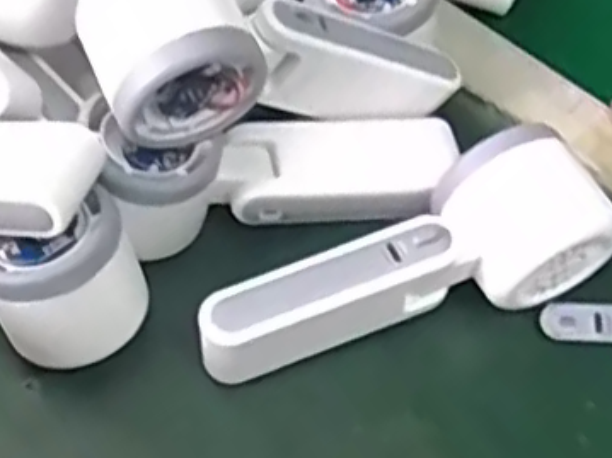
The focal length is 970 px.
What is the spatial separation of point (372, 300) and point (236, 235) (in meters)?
0.07

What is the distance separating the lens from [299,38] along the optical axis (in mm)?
387

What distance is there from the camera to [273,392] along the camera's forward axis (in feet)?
1.24

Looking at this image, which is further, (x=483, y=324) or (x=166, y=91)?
(x=483, y=324)

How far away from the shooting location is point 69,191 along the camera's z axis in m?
0.33

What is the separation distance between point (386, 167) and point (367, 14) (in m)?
0.07

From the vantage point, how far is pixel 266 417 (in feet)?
1.23

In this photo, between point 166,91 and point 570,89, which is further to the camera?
point 570,89

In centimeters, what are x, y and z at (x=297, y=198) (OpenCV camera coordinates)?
(-0.4, -1.2, 40.2)

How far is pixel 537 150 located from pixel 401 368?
0.10m

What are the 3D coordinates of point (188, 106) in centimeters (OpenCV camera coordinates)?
(-4.4, -4.6, 36.2)

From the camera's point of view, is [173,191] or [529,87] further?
[529,87]

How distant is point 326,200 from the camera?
1.330ft

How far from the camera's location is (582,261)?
15.46 inches

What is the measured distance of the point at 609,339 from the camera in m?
0.40

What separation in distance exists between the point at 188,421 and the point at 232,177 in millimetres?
101

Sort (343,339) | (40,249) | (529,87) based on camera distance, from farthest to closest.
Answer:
1. (529,87)
2. (343,339)
3. (40,249)

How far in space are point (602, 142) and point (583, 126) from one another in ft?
0.04

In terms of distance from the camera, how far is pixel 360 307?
14.48 inches

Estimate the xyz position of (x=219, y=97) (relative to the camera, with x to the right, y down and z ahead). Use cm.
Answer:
(-3.3, -5.0, 37.1)

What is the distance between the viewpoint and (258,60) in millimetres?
356

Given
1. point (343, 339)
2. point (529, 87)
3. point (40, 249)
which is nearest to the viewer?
point (40, 249)

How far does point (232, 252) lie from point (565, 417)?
5.81 inches
